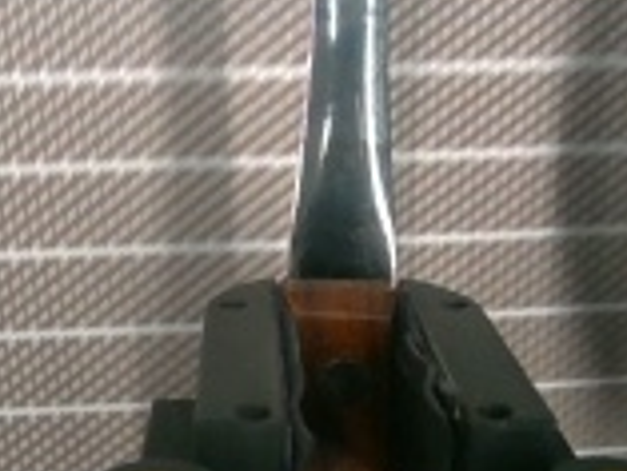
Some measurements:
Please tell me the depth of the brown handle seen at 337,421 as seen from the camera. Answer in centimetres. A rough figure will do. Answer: ~9 cm
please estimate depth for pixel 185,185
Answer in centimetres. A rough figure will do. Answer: ~13 cm
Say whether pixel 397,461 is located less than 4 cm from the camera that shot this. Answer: no
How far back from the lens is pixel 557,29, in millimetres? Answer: ~130 mm
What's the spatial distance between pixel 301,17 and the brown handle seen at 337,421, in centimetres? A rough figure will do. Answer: ~6 cm
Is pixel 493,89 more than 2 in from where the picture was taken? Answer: yes
